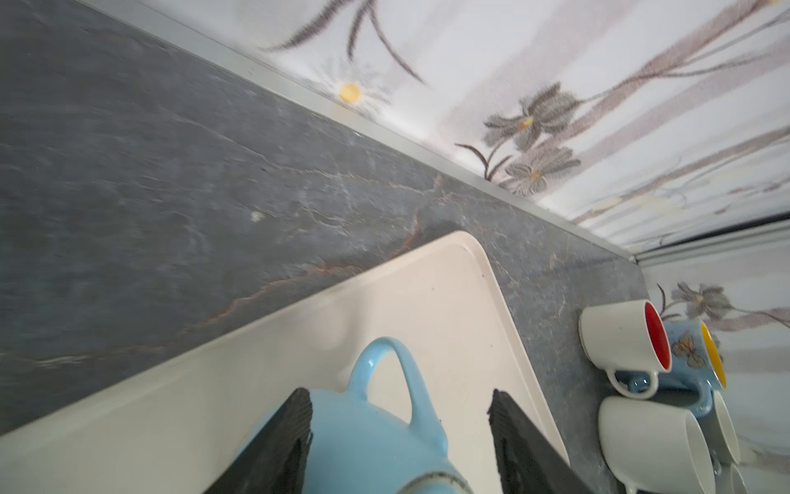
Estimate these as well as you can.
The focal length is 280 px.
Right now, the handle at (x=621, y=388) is 42.9 cm from the gripper tips.
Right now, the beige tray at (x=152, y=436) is 11.9 cm from the gripper tips.
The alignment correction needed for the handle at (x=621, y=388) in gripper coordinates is 29.8 cm right and 24.4 cm down.
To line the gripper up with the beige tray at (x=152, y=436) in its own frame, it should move 11.2 cm left and 3.9 cm down.
